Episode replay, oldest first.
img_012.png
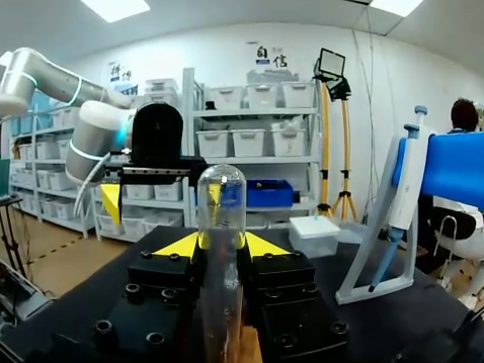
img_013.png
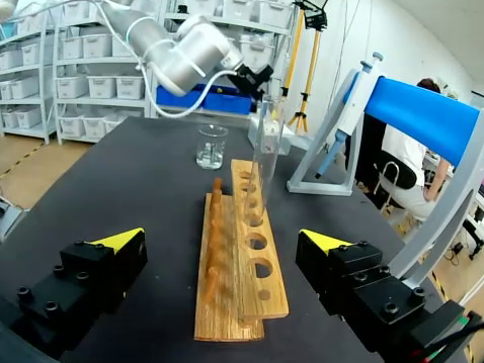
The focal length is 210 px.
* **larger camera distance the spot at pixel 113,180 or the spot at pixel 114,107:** The spot at pixel 114,107.
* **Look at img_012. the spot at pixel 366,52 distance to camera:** 2.07 m.
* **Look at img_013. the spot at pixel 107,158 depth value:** 0.42 m.
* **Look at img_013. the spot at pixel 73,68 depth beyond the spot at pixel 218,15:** 0.23 m.
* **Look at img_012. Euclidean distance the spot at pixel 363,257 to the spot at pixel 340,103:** 2.31 m.
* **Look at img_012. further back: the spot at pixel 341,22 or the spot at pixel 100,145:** The spot at pixel 341,22.
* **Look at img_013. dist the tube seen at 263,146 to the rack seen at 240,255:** 0.09 m.
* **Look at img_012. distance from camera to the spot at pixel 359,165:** 2.24 m.
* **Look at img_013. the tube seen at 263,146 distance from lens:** 0.17 m.
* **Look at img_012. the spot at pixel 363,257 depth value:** 0.28 m.
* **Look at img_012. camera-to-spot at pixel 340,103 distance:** 2.15 m.
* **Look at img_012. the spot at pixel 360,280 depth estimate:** 0.34 m.
